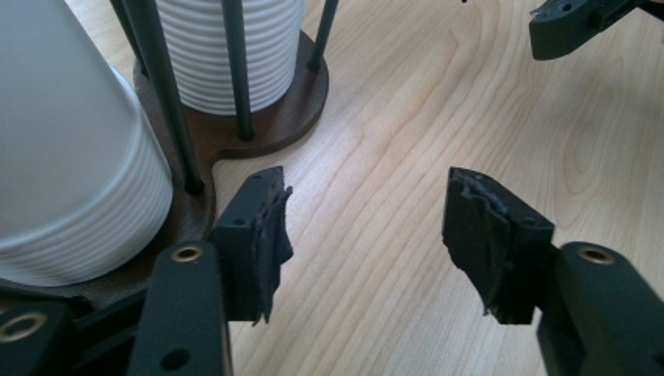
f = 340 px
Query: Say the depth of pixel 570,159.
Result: ~9.1 inches
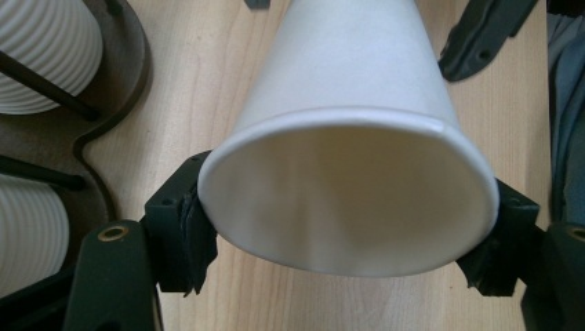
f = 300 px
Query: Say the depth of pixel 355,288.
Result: ~7.0 inches
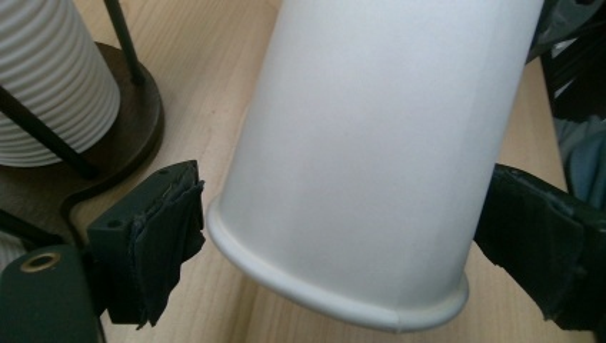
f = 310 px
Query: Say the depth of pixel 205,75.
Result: ~8.4 inches
